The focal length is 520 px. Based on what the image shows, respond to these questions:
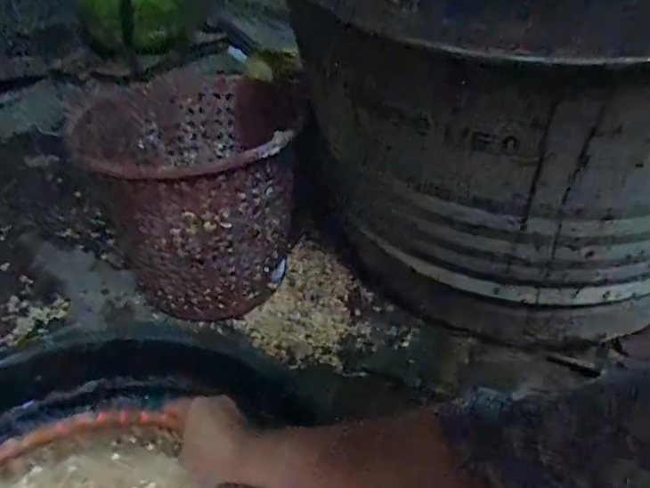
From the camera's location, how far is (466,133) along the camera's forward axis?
40.2cm

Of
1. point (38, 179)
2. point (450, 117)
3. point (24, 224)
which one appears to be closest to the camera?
point (450, 117)

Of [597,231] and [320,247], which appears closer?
[597,231]

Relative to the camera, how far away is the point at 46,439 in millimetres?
502

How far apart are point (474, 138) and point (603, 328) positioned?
343 mm

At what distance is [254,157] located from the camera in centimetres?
56.2

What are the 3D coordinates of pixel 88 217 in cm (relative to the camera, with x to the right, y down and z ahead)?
(-42.0, -4.7, 91.6)

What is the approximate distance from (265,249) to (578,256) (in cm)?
37.5

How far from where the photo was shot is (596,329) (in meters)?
0.611

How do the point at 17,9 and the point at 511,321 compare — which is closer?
the point at 511,321

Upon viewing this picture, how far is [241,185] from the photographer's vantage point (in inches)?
23.13

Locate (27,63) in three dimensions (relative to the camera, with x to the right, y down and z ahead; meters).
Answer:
(-0.707, -0.428, 1.224)

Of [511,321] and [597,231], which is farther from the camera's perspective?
[511,321]

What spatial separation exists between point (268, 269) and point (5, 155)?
0.732 meters

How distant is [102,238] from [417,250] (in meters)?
0.563

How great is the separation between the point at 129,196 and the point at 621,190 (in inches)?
18.95

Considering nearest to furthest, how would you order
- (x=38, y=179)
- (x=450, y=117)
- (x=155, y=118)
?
(x=450, y=117) → (x=155, y=118) → (x=38, y=179)

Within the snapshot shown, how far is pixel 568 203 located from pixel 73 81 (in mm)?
1199

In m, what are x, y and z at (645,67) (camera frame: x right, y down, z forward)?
(0.191, -0.106, 0.308)

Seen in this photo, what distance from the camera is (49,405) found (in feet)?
1.744

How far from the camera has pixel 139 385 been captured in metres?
0.569

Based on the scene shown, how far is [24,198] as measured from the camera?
965mm

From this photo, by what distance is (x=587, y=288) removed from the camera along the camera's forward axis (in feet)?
1.738
